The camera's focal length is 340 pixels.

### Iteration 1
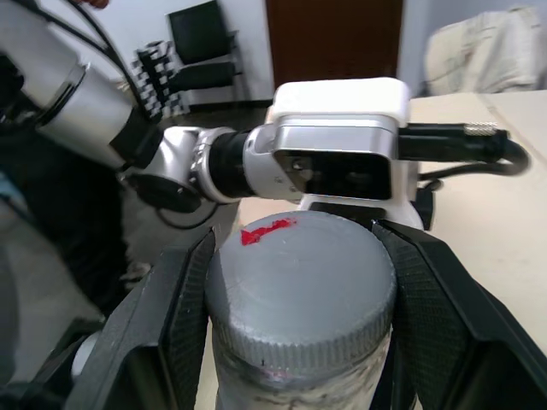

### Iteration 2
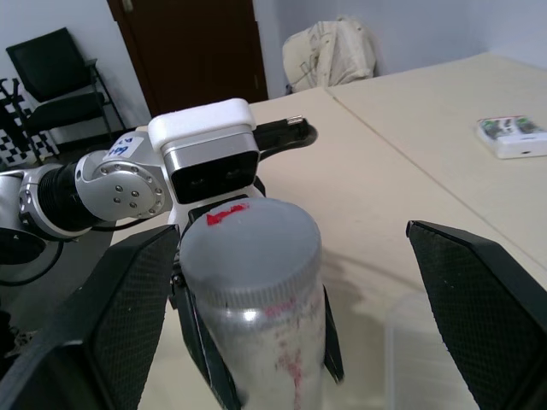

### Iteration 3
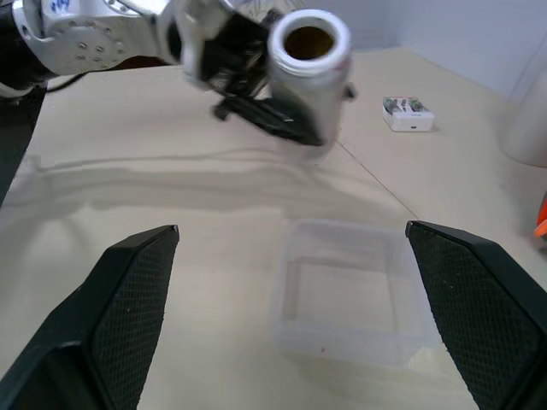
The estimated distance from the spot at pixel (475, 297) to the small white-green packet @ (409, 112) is 0.533 m.
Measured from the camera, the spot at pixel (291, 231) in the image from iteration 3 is 0.359 m away.
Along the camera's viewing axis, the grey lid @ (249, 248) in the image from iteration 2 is 0.103 m out.
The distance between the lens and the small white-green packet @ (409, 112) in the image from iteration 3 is 0.542 m.
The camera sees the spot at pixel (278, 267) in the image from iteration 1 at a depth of 0.082 m.
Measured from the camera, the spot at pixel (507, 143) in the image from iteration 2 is 0.458 m away.
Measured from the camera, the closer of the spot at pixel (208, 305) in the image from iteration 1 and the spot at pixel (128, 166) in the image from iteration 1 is the spot at pixel (208, 305) in the image from iteration 1.
